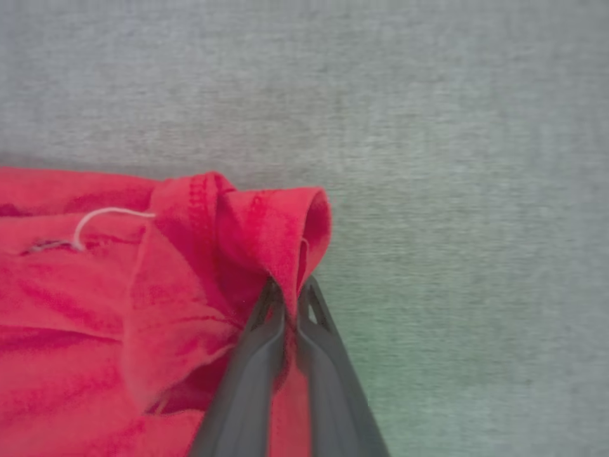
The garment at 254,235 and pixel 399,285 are 2 in apart.
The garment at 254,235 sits 4 in from the camera.
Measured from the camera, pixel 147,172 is 4 in away.
